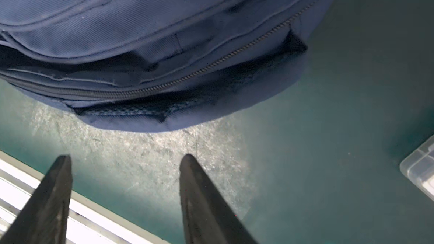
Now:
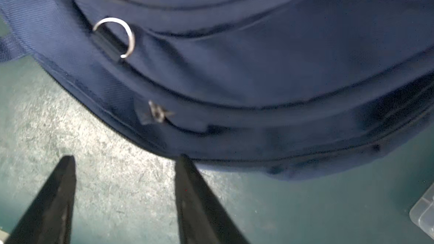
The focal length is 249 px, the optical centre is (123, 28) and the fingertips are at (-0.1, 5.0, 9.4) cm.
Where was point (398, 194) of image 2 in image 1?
[389, 144]
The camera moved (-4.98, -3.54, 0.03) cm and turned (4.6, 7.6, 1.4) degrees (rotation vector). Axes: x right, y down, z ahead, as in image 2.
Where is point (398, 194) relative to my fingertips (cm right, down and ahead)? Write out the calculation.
In image 1: (389, 144)
Lens distortion: small
Without the rotation = (389, 144) rotated by (-4.6, -7.6, -1.4) degrees = (337, 148)
Parallax in x = 337 - 398 = -61 px
Pixels from centre = 337 - 123 = 214 px
Depth = (focal length * move right - pixels from centre * move ahead) / parallax = (249 * (-4.98) - 214 * 0.03) / (-61) = (-1240.02 - 6.42) / (-61) = -1246.44 / (-61) = 20.4 cm
Right of the camera ≈ 22.7 cm
Down from the camera ≈ 12.8 cm
Offset = (right, down, depth) - fingertips = (22.7, 12.8, 20.4) - (-0.1, 5.0, 9.4) = (22.8, 7.8, 11.0) cm
Between the fingers? no
